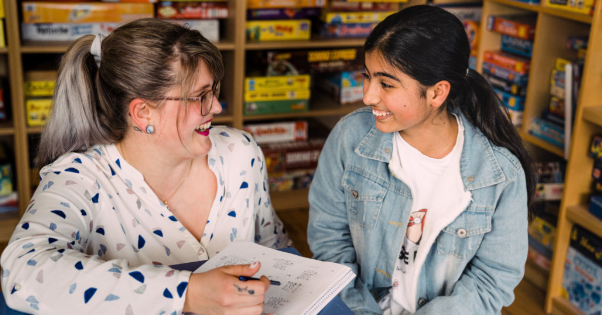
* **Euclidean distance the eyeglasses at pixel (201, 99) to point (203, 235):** 0.28 metres.
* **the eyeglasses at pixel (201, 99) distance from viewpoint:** 1.75 metres.
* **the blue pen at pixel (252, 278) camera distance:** 1.45 metres.
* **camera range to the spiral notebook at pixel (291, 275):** 1.55 metres.
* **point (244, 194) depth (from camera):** 1.88 metres.
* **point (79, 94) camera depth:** 1.72 metres.
